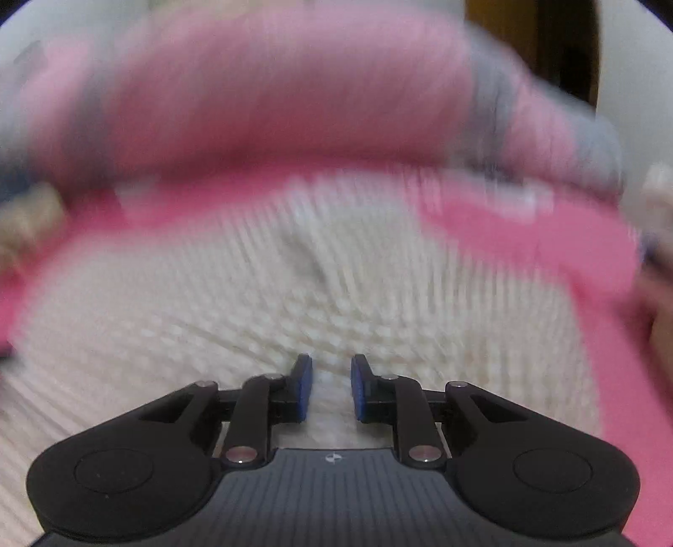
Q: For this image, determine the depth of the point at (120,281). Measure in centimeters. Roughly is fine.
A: Estimated at 23 centimeters.
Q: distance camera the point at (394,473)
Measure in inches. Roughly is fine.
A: 2 inches or so.
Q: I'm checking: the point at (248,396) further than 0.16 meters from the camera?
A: no
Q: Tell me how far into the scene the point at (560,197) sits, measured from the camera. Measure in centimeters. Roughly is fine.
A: 52 centimeters.
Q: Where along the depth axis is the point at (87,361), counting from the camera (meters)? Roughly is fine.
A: Estimated at 0.16 meters.
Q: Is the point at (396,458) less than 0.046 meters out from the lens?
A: no
